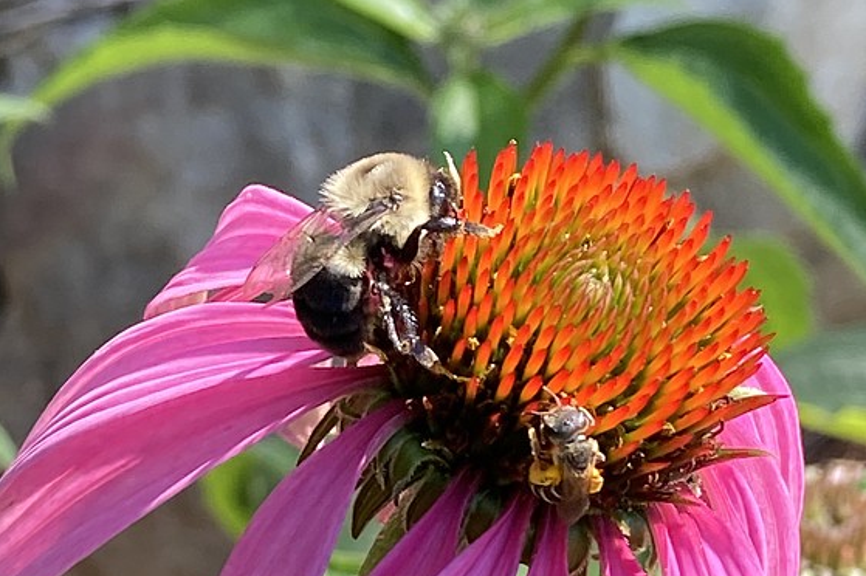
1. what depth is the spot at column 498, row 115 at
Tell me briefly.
311 mm, roughly.
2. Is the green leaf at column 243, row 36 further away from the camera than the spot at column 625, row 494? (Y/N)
Y
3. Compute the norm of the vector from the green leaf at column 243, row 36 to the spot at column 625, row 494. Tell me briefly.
Looks like 129 mm.
